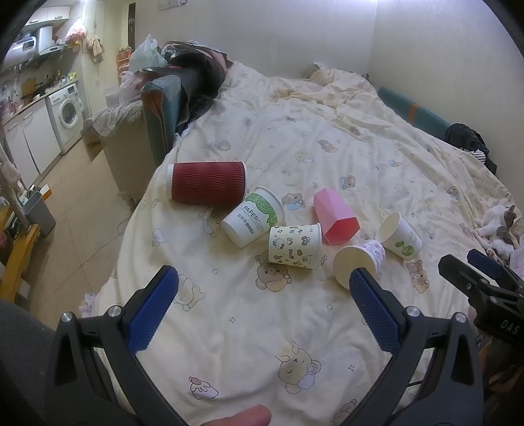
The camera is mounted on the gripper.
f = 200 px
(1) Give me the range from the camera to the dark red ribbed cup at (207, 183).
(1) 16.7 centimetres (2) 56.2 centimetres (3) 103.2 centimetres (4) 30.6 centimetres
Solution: (4) 30.6 centimetres
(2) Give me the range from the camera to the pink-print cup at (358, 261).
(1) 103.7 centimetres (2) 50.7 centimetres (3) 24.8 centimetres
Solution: (3) 24.8 centimetres
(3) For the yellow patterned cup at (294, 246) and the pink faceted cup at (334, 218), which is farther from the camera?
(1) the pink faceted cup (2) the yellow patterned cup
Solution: (1) the pink faceted cup
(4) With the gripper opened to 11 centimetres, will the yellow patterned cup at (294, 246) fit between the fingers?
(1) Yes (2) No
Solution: (1) Yes
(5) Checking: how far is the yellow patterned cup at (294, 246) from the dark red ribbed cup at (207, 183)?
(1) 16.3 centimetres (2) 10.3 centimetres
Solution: (1) 16.3 centimetres
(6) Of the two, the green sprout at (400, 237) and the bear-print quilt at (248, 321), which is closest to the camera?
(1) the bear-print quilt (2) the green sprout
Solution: (1) the bear-print quilt
